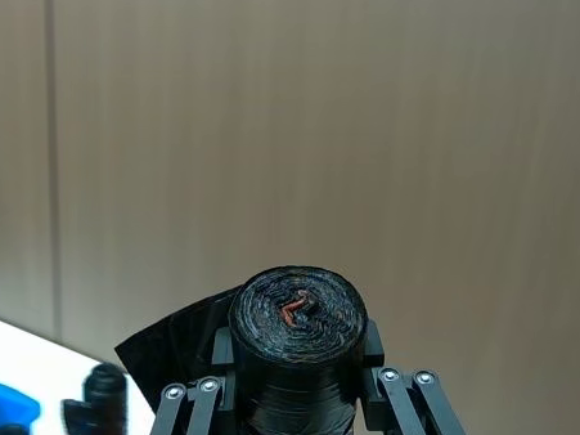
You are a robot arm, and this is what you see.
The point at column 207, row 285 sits 59.8 cm from the camera.
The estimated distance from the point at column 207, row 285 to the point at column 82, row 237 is 19.5 cm.
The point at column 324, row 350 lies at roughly 13.0 cm from the camera.
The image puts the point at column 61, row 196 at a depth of 66.2 cm.
